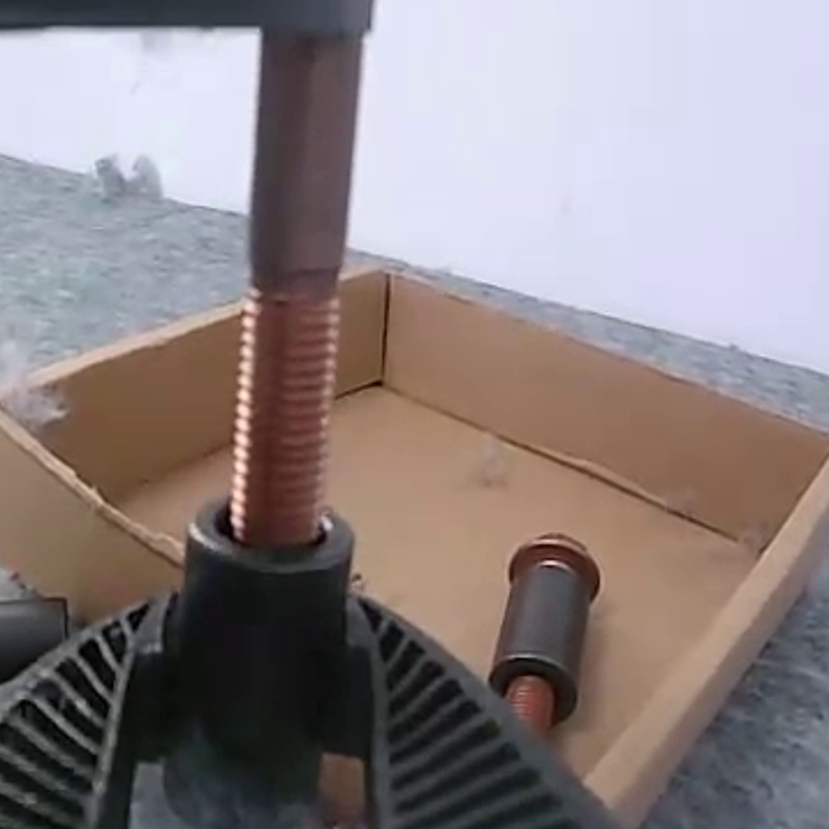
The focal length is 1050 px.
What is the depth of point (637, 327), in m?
0.46
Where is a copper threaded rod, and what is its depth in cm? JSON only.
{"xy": [309, 72], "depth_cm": 10.1}
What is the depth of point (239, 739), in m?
0.12
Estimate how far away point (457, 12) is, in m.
0.44
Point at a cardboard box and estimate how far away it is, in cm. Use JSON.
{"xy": [489, 431], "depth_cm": 34.3}
